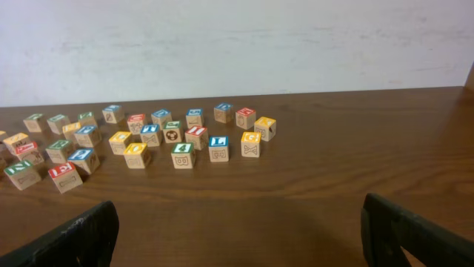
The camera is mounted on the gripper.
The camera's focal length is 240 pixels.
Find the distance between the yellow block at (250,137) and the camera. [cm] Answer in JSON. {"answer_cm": 39.5}
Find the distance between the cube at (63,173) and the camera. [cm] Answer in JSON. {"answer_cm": 34.3}
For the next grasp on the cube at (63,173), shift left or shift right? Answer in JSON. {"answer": "left"}
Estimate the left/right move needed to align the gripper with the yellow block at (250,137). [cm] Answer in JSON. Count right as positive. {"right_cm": 2.4}
